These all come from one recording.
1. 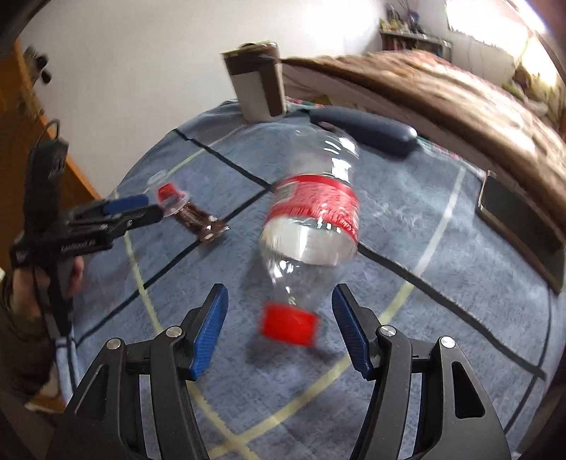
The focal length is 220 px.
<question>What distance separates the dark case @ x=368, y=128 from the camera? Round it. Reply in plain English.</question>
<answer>Depth: 0.22 m.</answer>
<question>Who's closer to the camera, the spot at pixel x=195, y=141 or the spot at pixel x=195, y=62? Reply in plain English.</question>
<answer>The spot at pixel x=195, y=141 is closer.</answer>
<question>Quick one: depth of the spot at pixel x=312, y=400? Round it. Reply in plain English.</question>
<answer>It's roughly 0.10 m from the lens.</answer>
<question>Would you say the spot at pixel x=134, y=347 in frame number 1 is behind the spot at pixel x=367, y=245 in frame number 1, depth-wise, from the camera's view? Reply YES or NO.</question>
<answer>NO.</answer>
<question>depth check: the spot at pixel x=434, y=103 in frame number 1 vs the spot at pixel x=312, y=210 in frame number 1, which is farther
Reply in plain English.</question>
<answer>The spot at pixel x=434, y=103 in frame number 1 is the more distant one.</answer>
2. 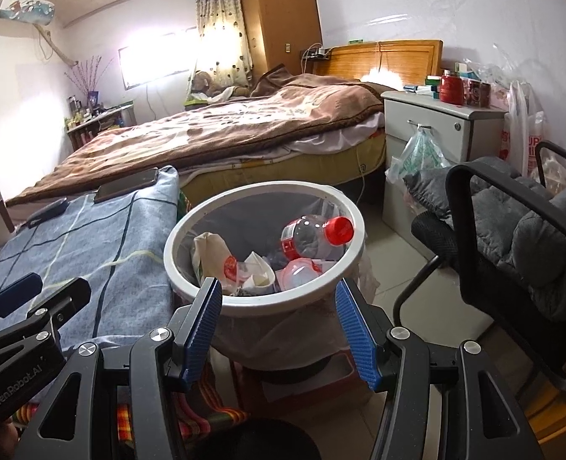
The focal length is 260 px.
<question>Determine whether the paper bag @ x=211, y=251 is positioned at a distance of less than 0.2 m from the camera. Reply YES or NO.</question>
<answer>NO.</answer>
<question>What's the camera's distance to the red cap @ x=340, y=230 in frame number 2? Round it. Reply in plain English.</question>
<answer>Approximately 0.27 m.</answer>
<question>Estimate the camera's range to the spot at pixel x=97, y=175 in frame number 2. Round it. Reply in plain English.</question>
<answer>0.74 m.</answer>
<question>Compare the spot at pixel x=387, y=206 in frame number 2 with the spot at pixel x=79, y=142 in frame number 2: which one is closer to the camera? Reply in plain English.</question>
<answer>The spot at pixel x=387, y=206 in frame number 2, it seems.</answer>
